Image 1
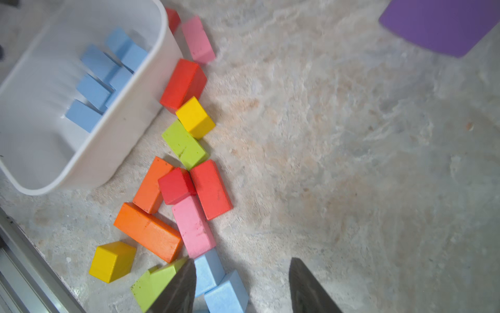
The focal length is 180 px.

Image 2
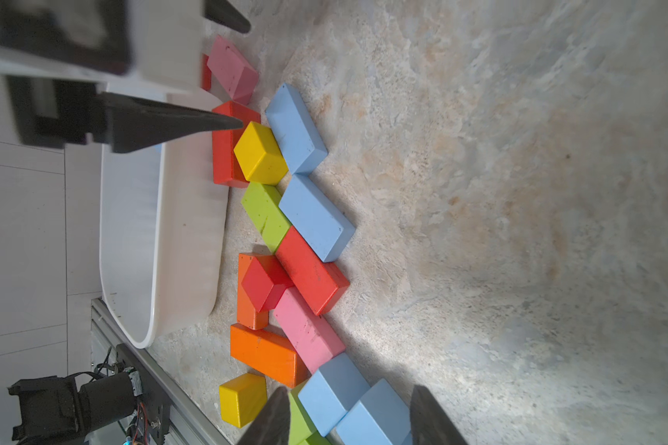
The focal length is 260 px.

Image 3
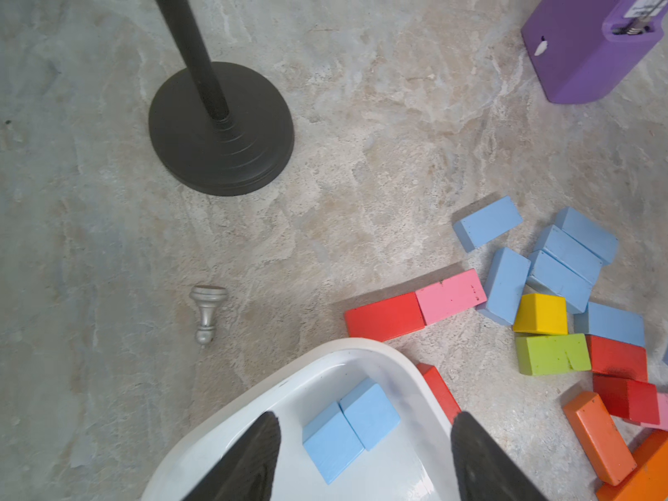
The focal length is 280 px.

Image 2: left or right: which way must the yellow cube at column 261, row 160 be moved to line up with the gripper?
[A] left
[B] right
B
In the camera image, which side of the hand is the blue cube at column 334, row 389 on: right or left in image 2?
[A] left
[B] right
A
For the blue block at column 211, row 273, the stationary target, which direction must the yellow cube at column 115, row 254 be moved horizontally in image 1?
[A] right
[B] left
A
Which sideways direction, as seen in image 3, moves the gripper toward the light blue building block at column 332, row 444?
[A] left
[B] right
A
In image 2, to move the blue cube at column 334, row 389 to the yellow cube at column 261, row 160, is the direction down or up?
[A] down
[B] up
B
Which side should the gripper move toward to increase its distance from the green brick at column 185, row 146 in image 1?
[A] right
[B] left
A
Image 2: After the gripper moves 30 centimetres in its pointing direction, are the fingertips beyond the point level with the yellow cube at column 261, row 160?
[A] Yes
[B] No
A
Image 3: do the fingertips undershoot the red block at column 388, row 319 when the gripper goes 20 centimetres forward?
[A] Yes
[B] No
B
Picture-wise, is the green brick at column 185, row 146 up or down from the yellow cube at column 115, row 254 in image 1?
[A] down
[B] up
B
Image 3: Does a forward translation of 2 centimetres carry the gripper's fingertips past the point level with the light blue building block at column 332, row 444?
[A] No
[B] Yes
A
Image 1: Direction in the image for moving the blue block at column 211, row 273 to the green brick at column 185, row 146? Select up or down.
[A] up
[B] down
A
